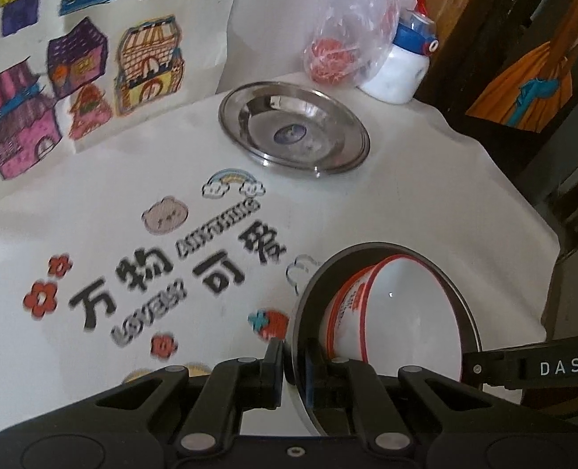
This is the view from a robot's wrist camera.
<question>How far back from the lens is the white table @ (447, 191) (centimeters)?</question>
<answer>39.5 cm</answer>
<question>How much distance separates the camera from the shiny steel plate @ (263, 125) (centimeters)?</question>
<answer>35.2 cm</answer>
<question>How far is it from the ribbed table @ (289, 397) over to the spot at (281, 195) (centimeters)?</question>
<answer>This photo doesn't show any ribbed table.</answer>
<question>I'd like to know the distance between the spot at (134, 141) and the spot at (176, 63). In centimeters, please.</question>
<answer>9.5 cm</answer>
